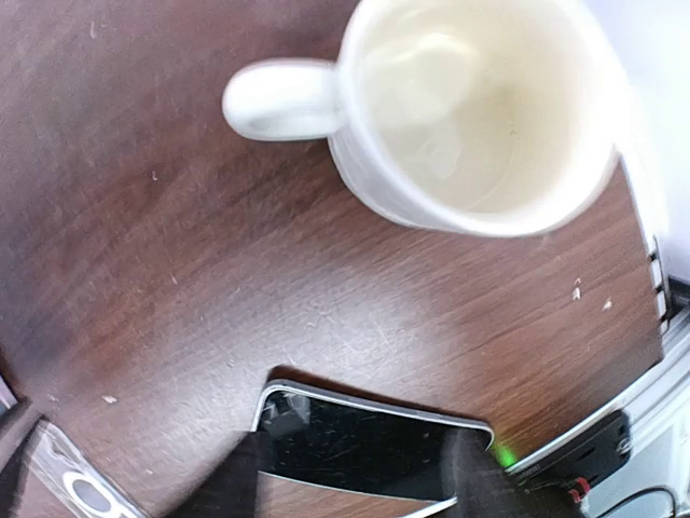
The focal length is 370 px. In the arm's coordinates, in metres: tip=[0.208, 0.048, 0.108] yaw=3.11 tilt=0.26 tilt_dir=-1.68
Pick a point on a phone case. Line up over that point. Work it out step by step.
Phone case: at (77, 485)
Spot straight below the gripper: (351, 331)
Error right in the image ~ -0.241 m
Error up in the image ~ -0.153 m
Image right, in the arm's axes = (cos(yaw), sin(yaw)) = (cos(3.11), sin(3.11)) = (-1.000, 0.032)
Image up, in the arm's axes = (-sin(yaw), cos(yaw)) = (-0.032, -1.000)
Move = error right * image right + error up * image up = -0.241 * (-1.000, 0.032) + (-0.153) * (-0.032, -1.000) = (0.246, 0.145) m
Goal = tip + move = (0.208, 0.048) + (0.246, 0.145) = (0.454, 0.193) m
Distance to move = sqrt(0.246**2 + 0.145**2) = 0.286 m
Lined up already (within 0.02 m)? 0.286 >= 0.02, so no
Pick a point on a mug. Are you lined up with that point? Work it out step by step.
Mug: at (474, 109)
Spot straight below the gripper: (351, 331)
Error right in the image ~ 0.066 m
Error up in the image ~ 0.115 m
Image right, in the arm's axes = (cos(yaw), sin(yaw)) = (cos(3.11), sin(3.11)) = (-1.000, 0.032)
Image up, in the arm's axes = (-sin(yaw), cos(yaw)) = (-0.032, -1.000)
Move = error right * image right + error up * image up = 0.066 * (-1.000, 0.032) + 0.115 * (-0.032, -1.000) = (-0.070, -0.113) m
Goal = tip + move = (0.208, 0.048) + (-0.070, -0.113) = (0.138, -0.065) m
Distance to move = sqrt((-0.070)**2 + (-0.113)**2) = 0.133 m
Lined up (within 0.02 m)? 0.133 >= 0.02, so no
